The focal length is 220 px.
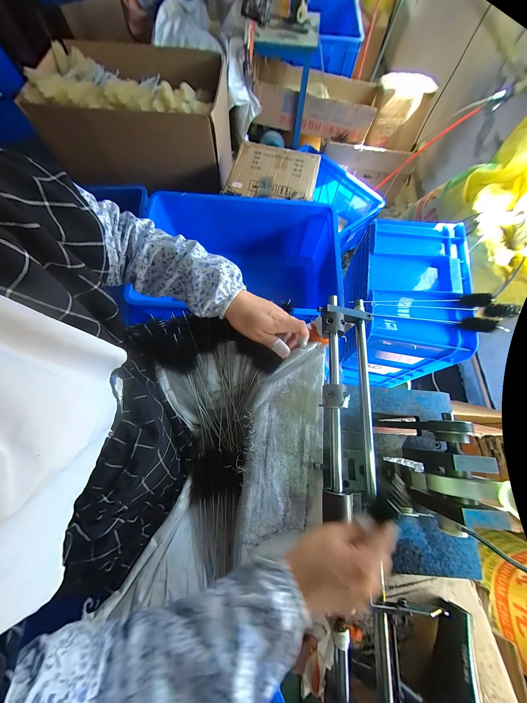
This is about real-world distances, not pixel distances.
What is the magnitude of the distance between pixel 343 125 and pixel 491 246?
4.128ft

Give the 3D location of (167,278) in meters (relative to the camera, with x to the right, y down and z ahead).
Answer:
(-0.128, -0.097, 0.296)

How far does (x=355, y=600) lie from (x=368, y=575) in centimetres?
2.4

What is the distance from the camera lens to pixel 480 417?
78.3cm

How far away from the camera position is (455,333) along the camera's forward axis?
532 mm

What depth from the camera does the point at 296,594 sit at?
0.202 m

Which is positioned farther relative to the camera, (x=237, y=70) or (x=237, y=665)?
(x=237, y=70)

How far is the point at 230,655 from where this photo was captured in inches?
7.12

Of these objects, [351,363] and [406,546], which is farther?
[351,363]

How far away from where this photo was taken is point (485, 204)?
2.411ft

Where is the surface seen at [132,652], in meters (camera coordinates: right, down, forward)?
(-0.114, 0.263, 0.195)

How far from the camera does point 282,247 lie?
895mm

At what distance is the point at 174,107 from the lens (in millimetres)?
737

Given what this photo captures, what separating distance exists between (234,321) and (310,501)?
335mm

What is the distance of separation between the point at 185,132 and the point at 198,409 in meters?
0.922

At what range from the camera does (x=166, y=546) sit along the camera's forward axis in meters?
0.362

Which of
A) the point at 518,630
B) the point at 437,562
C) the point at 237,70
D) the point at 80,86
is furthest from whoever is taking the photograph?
the point at 237,70

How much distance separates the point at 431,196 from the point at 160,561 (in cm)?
160.4

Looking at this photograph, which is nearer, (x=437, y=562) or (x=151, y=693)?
(x=151, y=693)

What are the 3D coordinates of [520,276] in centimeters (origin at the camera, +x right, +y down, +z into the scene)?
(76.9, -22.5, 66.6)

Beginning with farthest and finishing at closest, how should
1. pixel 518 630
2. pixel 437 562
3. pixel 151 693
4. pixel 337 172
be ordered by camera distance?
pixel 337 172, pixel 518 630, pixel 437 562, pixel 151 693

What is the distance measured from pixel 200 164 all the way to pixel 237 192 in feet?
0.788

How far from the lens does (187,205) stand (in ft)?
2.486
